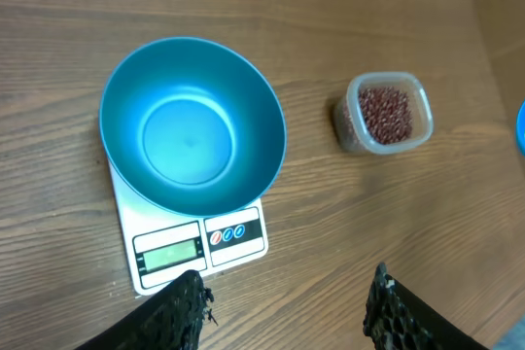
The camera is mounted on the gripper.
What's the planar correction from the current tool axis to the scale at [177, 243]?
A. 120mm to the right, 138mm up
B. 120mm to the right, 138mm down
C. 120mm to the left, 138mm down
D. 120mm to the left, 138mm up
C

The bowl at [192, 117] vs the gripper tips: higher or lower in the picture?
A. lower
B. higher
B

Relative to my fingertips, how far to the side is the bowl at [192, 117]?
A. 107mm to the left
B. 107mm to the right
A

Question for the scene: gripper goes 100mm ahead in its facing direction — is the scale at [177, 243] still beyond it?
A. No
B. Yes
B

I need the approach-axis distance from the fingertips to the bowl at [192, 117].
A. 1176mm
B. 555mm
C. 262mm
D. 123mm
C

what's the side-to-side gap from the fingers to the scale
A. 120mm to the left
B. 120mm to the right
A

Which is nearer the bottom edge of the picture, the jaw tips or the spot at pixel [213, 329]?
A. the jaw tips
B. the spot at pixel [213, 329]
B

